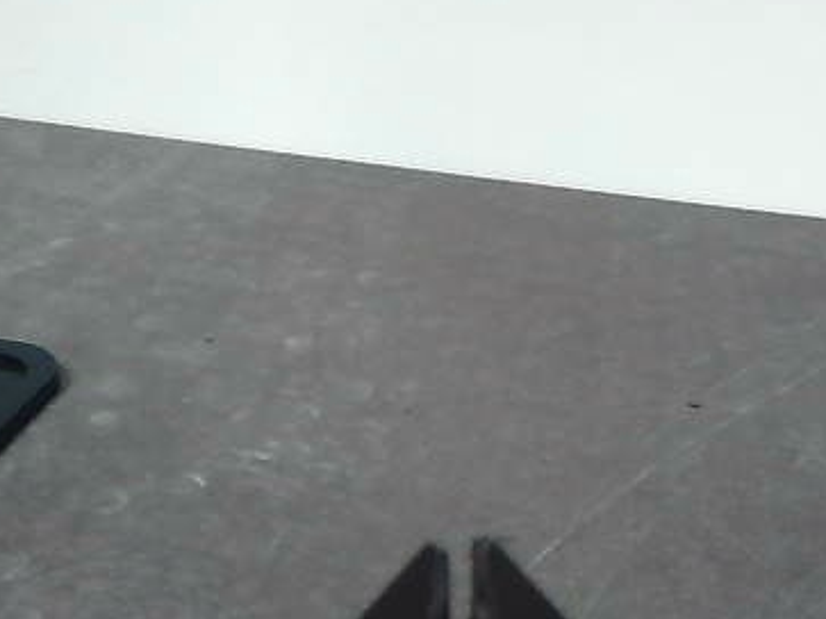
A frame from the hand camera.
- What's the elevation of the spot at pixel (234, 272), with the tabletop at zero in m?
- About 0.000 metres.
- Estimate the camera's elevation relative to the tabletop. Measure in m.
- About 0.229 metres.
